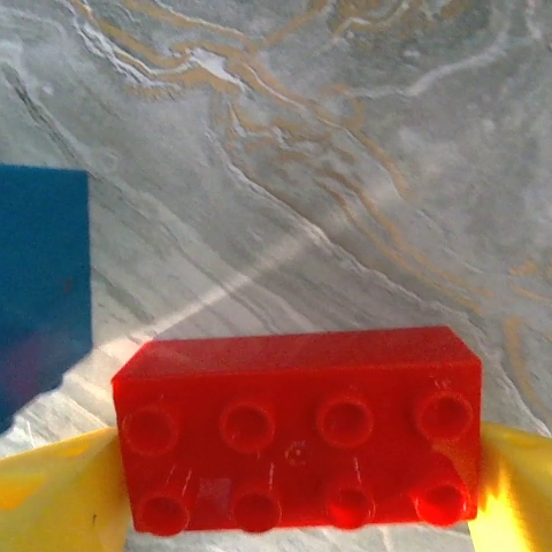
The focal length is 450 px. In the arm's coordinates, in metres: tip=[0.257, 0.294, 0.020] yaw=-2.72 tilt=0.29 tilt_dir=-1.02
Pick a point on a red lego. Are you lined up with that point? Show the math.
Red lego: pixel (349, 430)
Spot straight below the gripper: (297, 446)
Offset right in the image ≈ 0.009 m
Offset up in the image ≈ 0.011 m
Image right, in the arm's axes = (cos(yaw), sin(yaw)) = (cos(-2.72), sin(-2.72)) = (-0.912, -0.409)
Image up, in the arm's axes = (-sin(yaw), cos(yaw)) = (0.409, -0.912)
Move = offset right * image right + offset up * image up = 0.009 * (-0.912, -0.409) + 0.011 * (0.409, -0.912) = (-0.004, -0.014) m
New position = tip + move = (0.257, 0.294) + (-0.004, -0.014) = (0.253, 0.280) m
Length of the move = sqrt((-0.004)^2 + (-0.014)^2) = 0.015 m
Lined up (within 0.02 m)? 0.015 < 0.02, so yes
